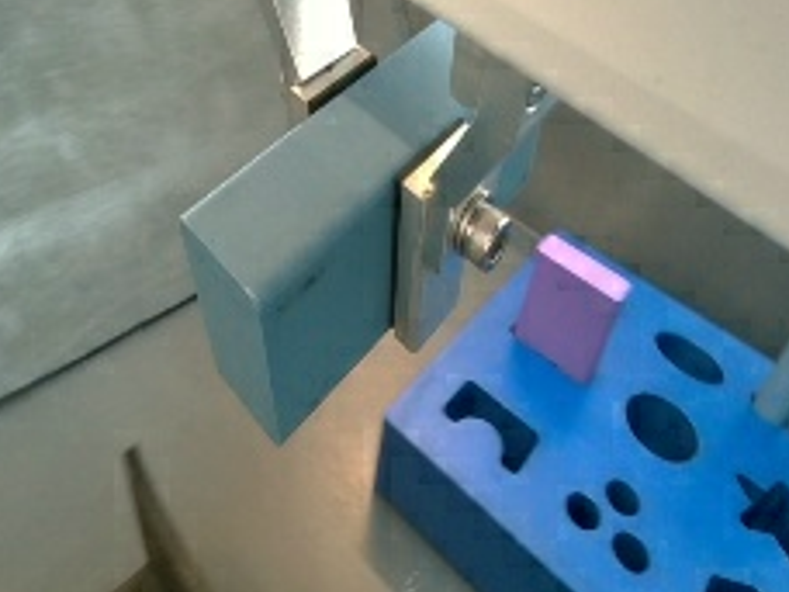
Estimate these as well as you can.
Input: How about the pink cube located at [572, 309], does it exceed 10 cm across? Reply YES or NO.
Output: NO.
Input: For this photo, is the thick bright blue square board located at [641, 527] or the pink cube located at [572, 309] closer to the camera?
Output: It looks like the thick bright blue square board is nearer.
